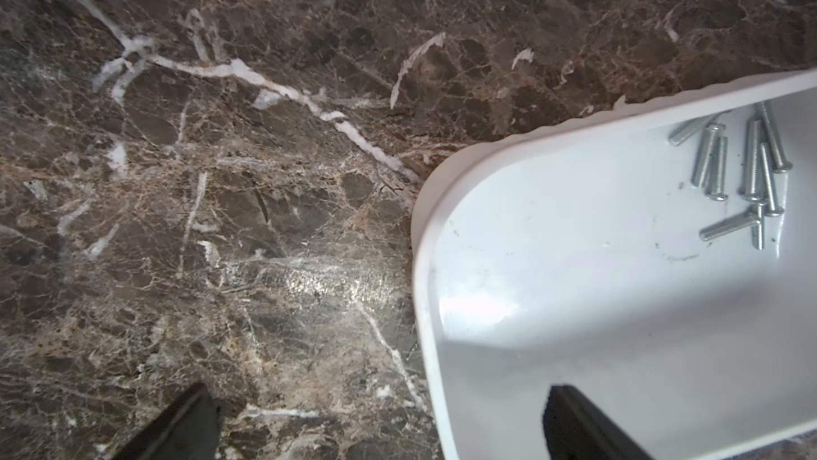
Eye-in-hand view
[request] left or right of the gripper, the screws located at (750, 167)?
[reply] Right
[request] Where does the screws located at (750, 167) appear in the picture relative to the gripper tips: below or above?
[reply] Above
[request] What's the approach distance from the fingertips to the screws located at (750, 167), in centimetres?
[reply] 13.5 cm
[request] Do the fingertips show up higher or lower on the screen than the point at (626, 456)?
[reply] Higher
